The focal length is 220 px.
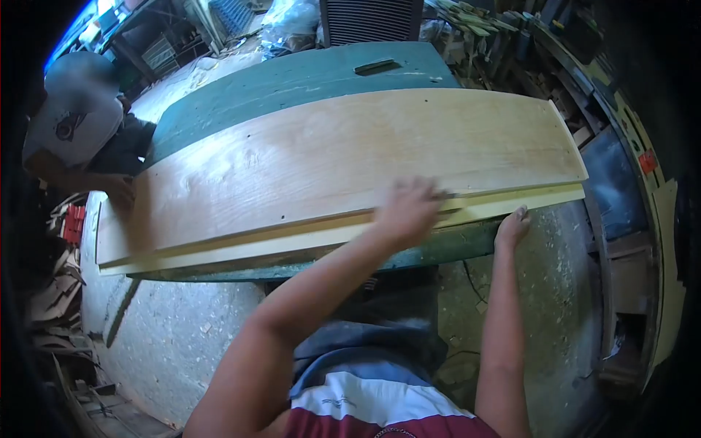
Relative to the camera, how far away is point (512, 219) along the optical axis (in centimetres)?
39.4

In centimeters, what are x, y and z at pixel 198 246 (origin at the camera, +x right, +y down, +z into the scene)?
(-35.6, 3.9, 43.8)

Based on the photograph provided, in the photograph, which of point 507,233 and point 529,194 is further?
point 529,194

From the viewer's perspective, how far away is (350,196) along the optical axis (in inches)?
17.06

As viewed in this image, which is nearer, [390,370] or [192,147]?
[390,370]

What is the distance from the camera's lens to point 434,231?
1.447 ft

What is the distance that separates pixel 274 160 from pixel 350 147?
16.7 centimetres

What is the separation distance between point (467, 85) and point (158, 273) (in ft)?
7.022

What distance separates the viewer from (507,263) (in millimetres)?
375

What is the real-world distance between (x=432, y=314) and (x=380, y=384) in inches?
11.26

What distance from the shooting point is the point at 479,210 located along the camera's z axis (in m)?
0.423

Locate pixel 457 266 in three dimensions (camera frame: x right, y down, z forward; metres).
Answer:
(0.565, 0.191, 1.074)

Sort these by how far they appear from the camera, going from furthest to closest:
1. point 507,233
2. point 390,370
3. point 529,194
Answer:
1. point 529,194
2. point 507,233
3. point 390,370

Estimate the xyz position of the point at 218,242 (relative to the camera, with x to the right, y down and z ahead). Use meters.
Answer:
(-0.291, 0.027, 0.434)

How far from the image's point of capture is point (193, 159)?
480 mm

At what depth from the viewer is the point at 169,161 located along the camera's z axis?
49.5 centimetres

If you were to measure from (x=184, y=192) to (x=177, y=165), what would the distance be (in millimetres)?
113

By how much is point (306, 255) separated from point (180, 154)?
499 millimetres

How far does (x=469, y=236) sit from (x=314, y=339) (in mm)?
418

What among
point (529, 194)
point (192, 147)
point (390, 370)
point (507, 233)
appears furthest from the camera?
point (192, 147)

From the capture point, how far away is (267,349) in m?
0.252

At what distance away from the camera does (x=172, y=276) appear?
46.6cm
